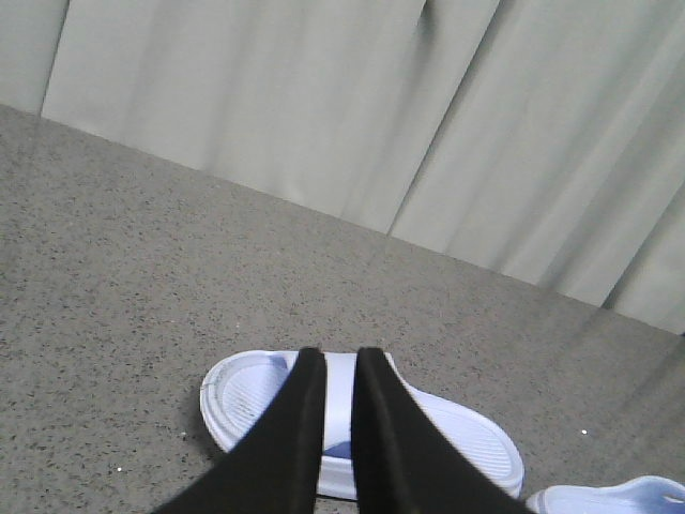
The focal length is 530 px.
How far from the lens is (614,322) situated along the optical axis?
80.5 centimetres

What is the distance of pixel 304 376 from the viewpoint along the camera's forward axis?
9.6cm

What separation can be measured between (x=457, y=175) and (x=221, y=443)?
1.614ft

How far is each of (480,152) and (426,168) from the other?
7.1 centimetres

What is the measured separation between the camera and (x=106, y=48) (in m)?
0.556

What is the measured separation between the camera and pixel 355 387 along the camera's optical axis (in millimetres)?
105

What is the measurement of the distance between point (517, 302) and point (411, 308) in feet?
0.708

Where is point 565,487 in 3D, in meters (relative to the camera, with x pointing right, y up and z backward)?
(0.163, -0.185, -0.391)

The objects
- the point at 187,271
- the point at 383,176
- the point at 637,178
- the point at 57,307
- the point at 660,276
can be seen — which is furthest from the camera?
the point at 660,276

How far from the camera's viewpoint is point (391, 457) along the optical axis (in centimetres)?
7.4

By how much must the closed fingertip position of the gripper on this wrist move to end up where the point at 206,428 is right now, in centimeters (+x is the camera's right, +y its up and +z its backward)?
(-8.4, -8.6, -21.2)

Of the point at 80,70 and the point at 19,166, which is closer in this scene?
the point at 19,166

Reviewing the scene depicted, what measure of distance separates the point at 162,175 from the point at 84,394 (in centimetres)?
32.0

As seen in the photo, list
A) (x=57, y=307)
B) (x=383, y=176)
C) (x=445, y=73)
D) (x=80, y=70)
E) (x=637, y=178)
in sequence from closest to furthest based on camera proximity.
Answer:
1. (x=57, y=307)
2. (x=80, y=70)
3. (x=445, y=73)
4. (x=383, y=176)
5. (x=637, y=178)

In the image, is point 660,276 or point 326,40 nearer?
point 326,40

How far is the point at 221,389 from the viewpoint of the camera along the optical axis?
32.3 cm

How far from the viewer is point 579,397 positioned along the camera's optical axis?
22.17 inches

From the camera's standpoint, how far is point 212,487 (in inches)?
2.56

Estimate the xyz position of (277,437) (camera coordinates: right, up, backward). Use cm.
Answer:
(-1.0, -3.0, -7.8)

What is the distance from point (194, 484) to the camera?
6.7cm

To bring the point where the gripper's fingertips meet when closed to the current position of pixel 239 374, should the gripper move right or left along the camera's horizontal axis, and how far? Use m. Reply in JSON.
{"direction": "left", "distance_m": 0.068}

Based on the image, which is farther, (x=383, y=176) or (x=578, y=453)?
(x=383, y=176)

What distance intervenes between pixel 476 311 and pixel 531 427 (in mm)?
177

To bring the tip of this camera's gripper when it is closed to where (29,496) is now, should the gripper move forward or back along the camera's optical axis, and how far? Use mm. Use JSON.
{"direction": "forward", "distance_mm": 137}

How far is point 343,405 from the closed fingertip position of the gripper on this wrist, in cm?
22.3

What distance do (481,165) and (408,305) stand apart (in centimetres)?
23.4

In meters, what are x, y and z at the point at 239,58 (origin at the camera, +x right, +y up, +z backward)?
(-0.117, 0.199, -0.595)
